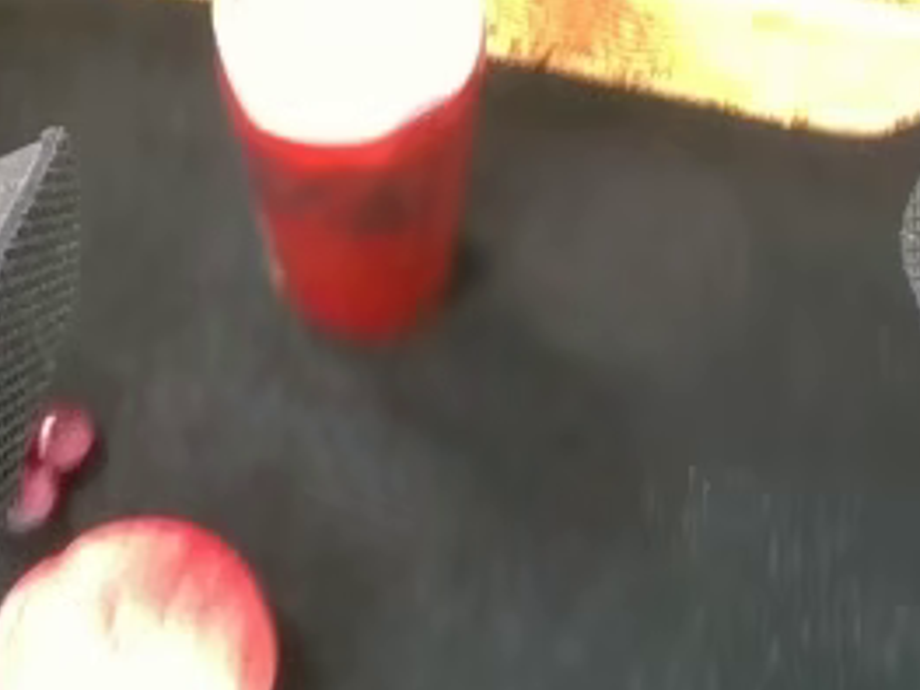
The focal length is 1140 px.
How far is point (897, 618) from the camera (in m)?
0.322
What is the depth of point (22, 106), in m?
0.378
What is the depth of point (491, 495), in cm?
33.5
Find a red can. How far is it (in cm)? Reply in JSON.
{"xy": [351, 5], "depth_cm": 22.7}
